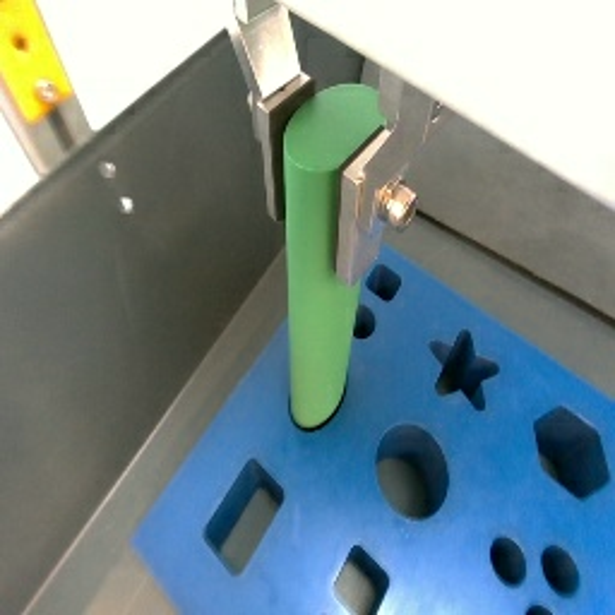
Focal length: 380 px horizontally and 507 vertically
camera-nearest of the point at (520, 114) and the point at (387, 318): the point at (520, 114)
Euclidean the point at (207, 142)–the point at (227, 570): 214 mm
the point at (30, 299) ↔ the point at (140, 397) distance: 94 mm
